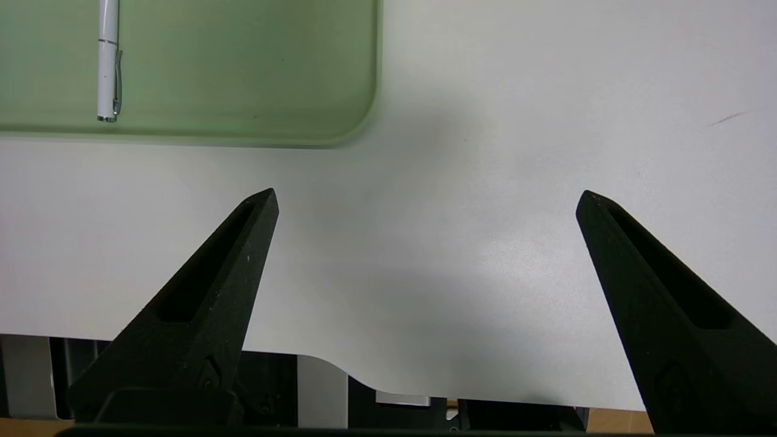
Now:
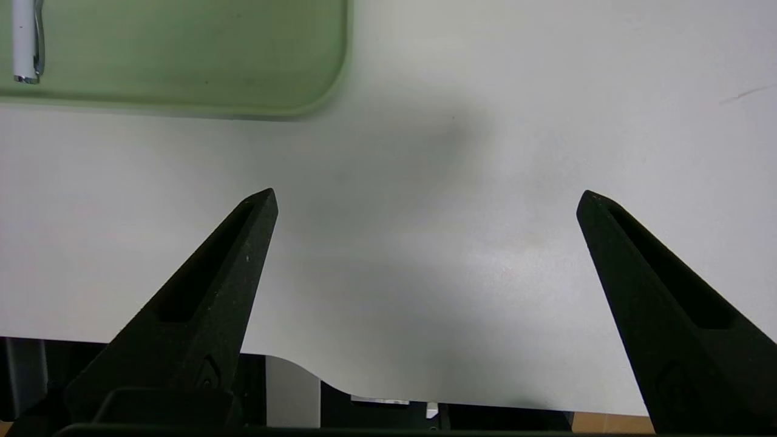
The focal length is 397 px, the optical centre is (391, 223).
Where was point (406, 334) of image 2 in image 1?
[429, 335]
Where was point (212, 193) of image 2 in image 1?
hidden
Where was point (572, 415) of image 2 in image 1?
[586, 412]
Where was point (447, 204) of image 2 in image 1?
[464, 218]
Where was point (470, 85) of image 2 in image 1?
[483, 115]
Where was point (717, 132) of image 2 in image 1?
[707, 151]
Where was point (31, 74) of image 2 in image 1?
[110, 114]
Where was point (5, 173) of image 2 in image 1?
[85, 197]
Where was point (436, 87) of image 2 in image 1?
[453, 116]
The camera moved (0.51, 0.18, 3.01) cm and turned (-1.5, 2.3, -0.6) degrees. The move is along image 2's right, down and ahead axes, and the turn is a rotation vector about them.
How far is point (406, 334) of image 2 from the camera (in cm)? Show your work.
In image 1: (429, 335)
Lens distortion: small
Without the rotation = (429, 335) rotated by (1.5, -2.3, 0.6) degrees = (412, 324)
Parallax in y = 324 - 334 = -10 px
Pixels from centre = 324 - 223 = 101 px
Depth = (focal length · move down - pixels from centre · move ahead) / parallax = (397 · 0.18 - 101 · 3.01) / (-10) = (71.46 - 304.01) / (-10) = -232.55 / (-10) = 23.3 cm
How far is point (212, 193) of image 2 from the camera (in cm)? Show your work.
In image 1: hidden, so can't triangulate
Depth by eye ≈ 22.4 cm
